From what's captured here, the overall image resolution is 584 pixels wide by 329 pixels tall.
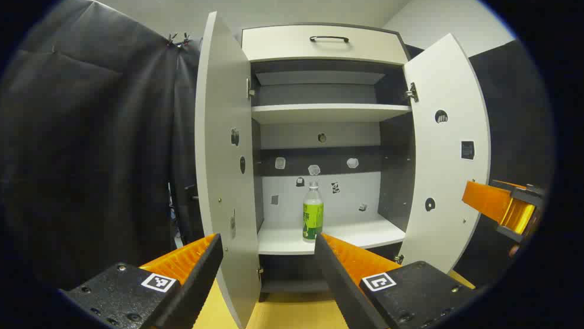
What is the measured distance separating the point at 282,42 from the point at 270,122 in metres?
0.311

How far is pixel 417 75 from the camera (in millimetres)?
371

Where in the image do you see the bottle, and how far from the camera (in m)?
[312,212], 0.523 m

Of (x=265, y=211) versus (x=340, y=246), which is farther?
(x=265, y=211)

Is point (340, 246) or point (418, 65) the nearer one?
point (340, 246)

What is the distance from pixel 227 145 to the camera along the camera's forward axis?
274 millimetres

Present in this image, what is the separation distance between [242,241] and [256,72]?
522 millimetres

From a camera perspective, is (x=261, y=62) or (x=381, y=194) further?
(x=381, y=194)

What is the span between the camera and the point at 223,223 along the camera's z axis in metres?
0.245

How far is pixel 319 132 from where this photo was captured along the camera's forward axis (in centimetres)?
70.2

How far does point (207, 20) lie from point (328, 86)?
22.77 inches

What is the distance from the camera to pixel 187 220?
74.6cm

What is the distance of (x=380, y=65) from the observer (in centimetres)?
44.1

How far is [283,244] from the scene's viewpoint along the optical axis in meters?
0.533

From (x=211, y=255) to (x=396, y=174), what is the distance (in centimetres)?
63.5

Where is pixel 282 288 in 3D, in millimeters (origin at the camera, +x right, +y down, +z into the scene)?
(-16, 471, 509)

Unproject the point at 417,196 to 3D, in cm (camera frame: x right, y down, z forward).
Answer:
(34.8, 10.3, 43.3)

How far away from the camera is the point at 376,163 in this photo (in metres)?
0.717
